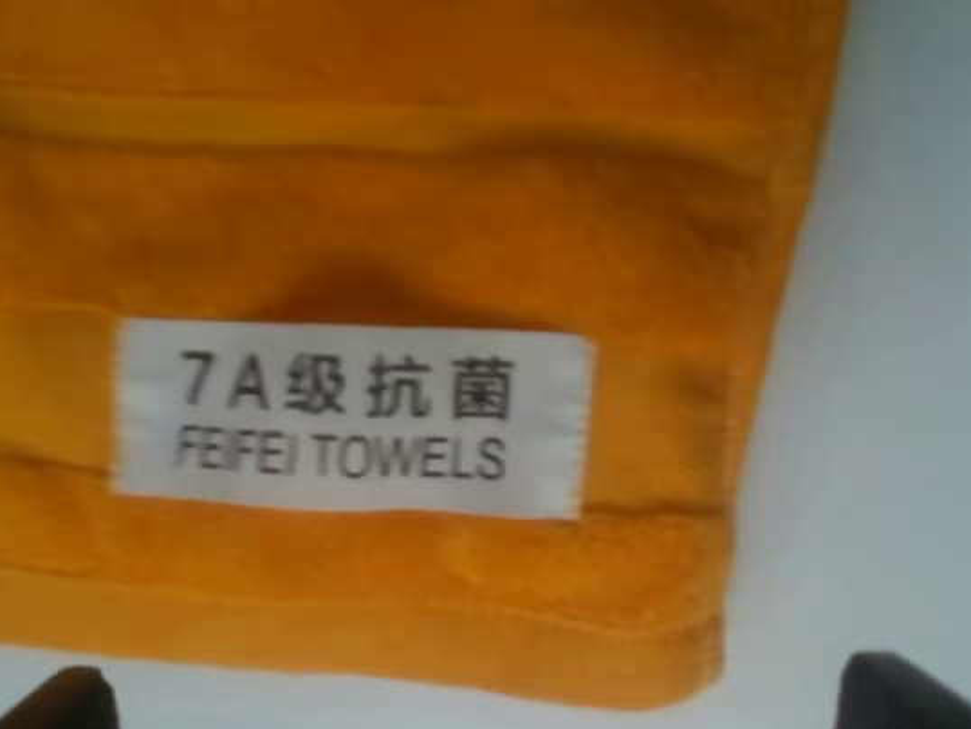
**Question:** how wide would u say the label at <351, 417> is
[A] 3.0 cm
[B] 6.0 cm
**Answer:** [A] 3.0 cm

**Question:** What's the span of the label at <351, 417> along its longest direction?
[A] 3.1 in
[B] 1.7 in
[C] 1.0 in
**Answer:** [A] 3.1 in

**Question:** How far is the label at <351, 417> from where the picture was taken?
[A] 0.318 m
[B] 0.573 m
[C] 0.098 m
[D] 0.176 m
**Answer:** [D] 0.176 m

